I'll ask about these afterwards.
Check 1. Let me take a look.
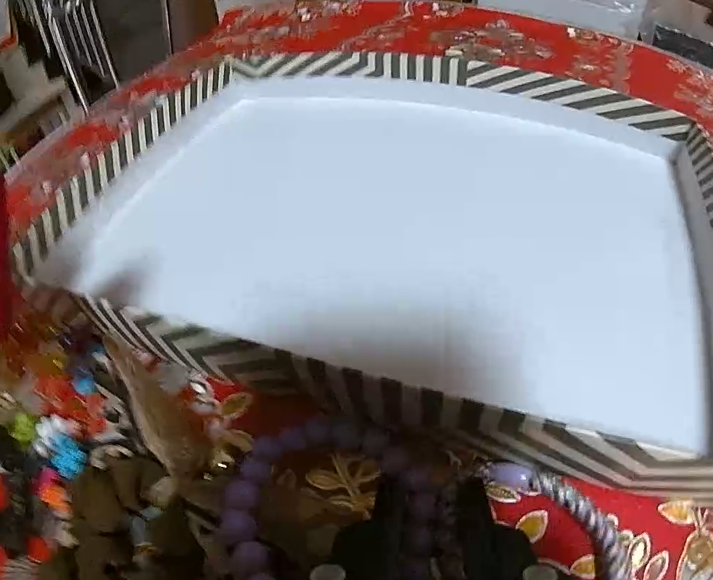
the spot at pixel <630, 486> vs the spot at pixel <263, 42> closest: the spot at pixel <630, 486>
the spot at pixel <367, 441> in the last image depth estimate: 12.9 cm
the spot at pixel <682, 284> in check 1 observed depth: 16.0 cm
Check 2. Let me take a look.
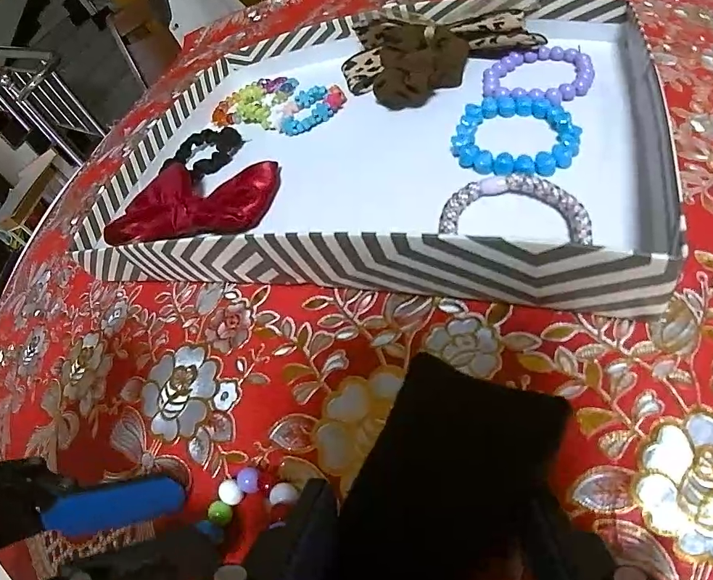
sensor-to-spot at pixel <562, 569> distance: 6.8 cm
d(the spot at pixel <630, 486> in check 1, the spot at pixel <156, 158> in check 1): 30.6 cm
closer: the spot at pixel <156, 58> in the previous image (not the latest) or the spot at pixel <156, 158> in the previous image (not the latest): the spot at pixel <156, 158> in the previous image (not the latest)
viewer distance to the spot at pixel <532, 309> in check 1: 16.0 cm
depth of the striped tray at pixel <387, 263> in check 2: 15.2 cm
